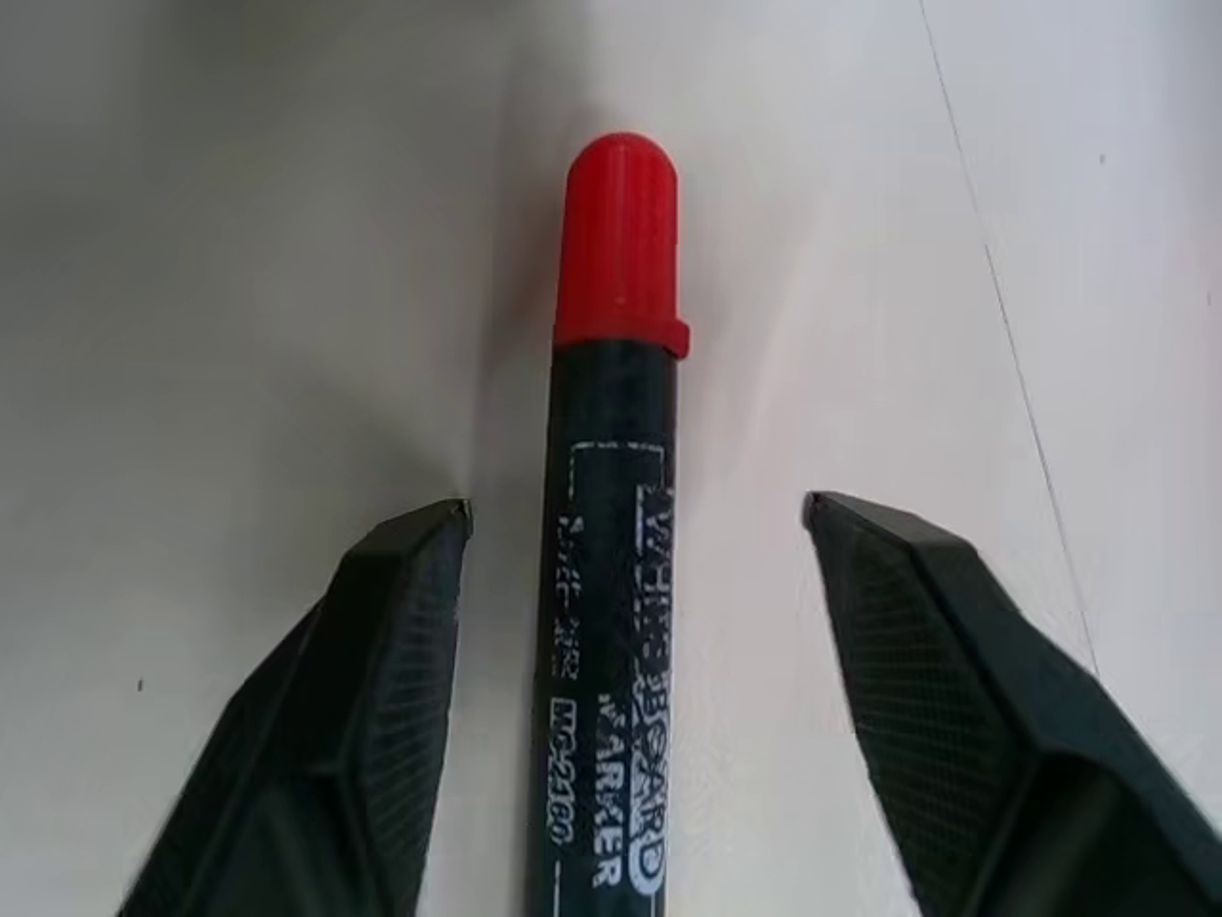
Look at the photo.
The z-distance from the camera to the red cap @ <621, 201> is 10.6cm.
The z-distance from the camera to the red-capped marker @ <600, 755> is 9.3cm.
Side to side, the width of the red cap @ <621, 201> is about 1.6cm.
